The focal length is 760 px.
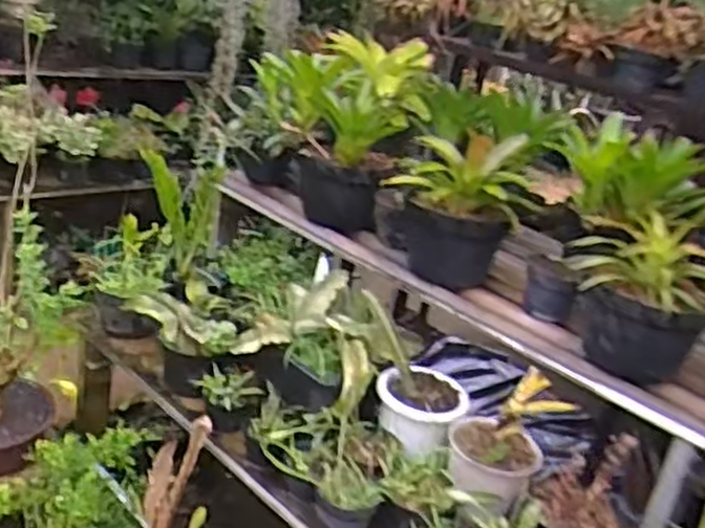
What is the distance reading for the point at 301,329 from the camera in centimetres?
148.2

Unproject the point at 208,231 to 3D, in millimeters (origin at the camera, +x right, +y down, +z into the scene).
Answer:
(-365, -84, 1913)

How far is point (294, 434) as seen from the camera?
1429mm

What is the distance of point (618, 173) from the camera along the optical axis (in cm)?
141.7

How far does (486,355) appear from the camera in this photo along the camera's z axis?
2.855 m

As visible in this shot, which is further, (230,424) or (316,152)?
(316,152)

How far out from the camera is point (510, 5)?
1.909 meters

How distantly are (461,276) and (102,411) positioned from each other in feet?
3.280

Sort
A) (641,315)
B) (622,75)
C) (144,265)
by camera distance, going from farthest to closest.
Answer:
(144,265), (622,75), (641,315)

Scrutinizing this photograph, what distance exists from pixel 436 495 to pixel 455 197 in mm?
560

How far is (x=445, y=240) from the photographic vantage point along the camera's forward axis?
1.489m

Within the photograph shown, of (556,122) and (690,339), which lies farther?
(556,122)

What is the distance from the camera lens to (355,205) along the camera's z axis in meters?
1.665

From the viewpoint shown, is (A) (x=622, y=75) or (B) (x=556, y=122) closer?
(B) (x=556, y=122)

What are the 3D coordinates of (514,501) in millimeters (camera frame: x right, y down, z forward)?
(272, 400, 1294)

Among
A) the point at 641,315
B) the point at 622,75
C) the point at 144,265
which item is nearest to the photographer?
the point at 641,315

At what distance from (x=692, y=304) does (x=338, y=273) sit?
65.6 cm

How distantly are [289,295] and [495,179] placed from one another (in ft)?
1.579

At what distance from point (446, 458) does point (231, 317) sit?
22.76 inches

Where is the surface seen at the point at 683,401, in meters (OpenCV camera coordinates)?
(0.549, 0.229, 1.291)

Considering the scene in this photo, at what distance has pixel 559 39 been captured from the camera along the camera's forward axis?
5.794 feet

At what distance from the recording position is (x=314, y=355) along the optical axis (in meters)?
1.428

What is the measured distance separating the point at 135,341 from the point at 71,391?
0.948 feet
